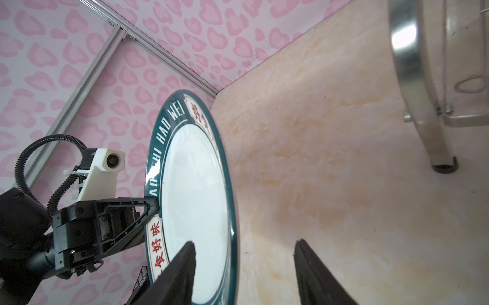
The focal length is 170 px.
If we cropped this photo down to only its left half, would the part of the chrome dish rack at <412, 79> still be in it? no
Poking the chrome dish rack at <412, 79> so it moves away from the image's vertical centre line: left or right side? left
